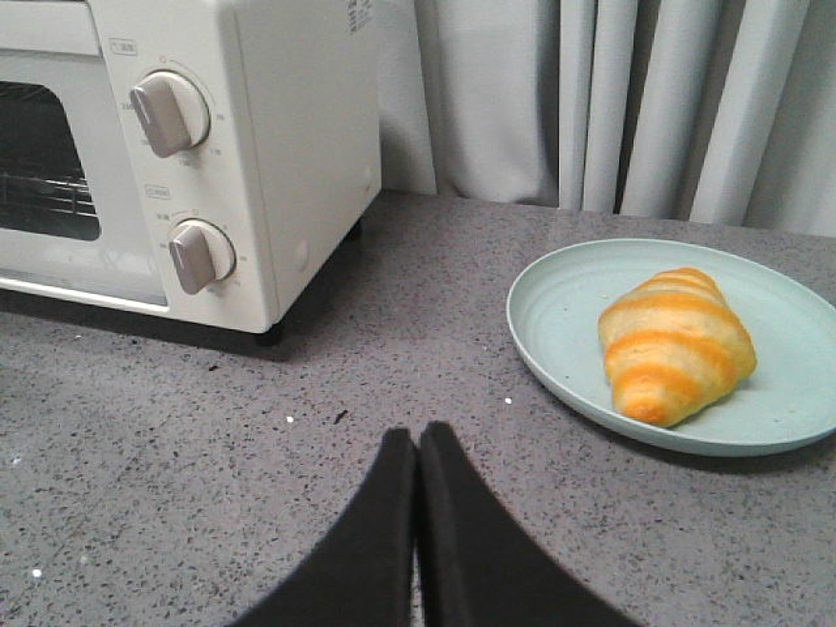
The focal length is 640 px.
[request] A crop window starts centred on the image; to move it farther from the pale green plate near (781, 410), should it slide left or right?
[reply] left
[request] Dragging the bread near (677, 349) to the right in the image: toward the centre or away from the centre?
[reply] away from the centre
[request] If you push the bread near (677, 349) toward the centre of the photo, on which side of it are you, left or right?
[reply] right
